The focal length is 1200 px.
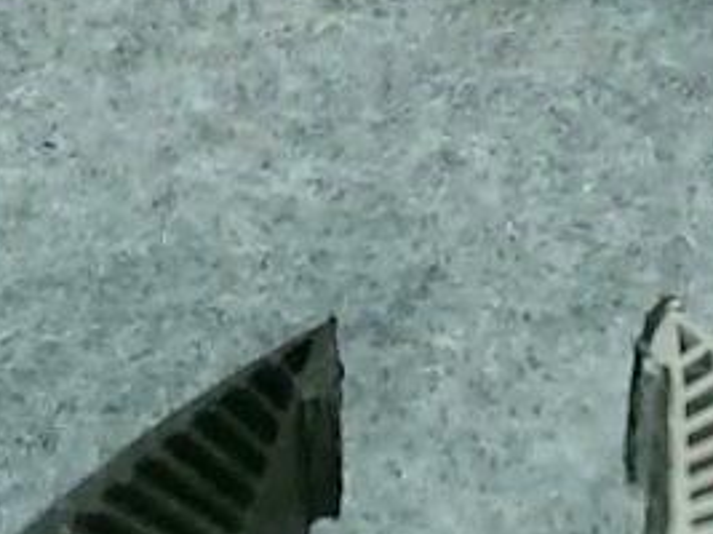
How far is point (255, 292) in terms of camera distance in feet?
0.587

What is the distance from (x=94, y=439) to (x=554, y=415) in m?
0.067

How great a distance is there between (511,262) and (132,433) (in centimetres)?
6.1

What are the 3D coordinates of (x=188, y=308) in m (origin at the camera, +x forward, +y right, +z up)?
(0.180, -0.025, -0.006)

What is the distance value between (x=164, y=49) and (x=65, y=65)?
0.016 m

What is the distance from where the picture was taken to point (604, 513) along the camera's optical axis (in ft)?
0.549

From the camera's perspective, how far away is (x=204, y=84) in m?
0.184

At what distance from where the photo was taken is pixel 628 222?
17.2cm

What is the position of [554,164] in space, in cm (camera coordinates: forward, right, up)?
(17.4, 2.9, 1.5)

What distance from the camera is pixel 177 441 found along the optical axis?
11.5 cm

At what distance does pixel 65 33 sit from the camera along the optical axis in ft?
0.619

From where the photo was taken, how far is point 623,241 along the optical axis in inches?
6.76

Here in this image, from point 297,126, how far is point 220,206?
1.7cm

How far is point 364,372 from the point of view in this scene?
17.5 cm

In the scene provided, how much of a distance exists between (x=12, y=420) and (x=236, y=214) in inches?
1.75

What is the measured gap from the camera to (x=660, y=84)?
6.83 inches

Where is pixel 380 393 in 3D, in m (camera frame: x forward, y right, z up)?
(0.174, 0.003, -0.018)

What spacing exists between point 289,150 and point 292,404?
0.067m
